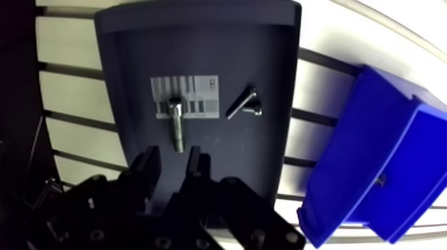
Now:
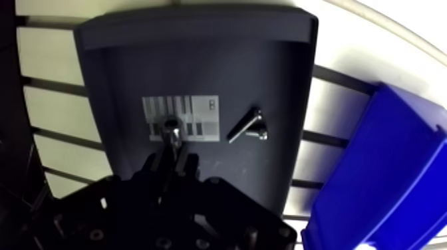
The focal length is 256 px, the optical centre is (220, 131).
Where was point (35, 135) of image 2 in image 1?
[47, 119]
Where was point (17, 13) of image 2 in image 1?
[37, 4]
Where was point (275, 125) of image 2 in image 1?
[268, 102]
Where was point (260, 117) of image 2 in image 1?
[255, 94]
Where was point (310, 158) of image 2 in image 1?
[301, 136]
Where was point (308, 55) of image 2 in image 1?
[294, 37]
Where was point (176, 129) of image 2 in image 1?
[179, 106]
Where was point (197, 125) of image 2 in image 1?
[199, 103]
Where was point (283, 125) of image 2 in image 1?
[276, 102]
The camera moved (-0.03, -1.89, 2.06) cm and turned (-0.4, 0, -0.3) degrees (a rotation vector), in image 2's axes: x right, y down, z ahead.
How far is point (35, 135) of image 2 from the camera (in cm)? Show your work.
In image 1: (47, 119)
Lens distortion: too large to triangulate
Estimated depth ~ 18.9 cm
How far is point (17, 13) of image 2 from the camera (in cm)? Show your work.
In image 1: (37, 4)
Lens distortion: too large to triangulate
Estimated depth ~ 12.5 cm
